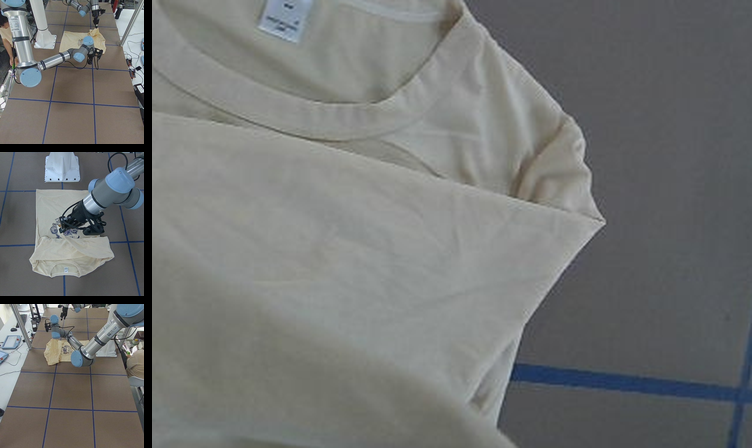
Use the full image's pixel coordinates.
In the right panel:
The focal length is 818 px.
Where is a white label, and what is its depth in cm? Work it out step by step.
Pixel: (282, 7)
Endpoints: (265, 2), (307, 16)
Size in pixels = √((307 − 265)² + (16 − 2)²) = 44 px
Real size ≈ 2.0 cm
Distance from the camera = focal length × real size / size in pixels = 818 × 2.0 / 44 = 37.2 cm
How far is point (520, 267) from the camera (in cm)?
43.5
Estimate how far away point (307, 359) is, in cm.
22.2
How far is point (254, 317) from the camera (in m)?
0.227
